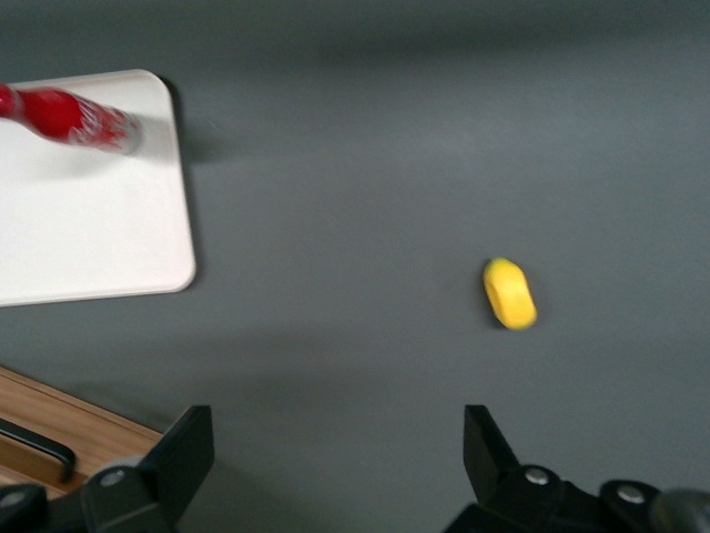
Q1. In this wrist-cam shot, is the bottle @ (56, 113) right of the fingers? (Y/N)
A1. N.

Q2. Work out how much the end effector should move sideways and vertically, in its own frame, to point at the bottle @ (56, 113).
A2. Left: 27.1 cm / up: 16.3 cm.

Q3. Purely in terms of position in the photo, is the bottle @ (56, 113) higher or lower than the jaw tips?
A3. Higher.

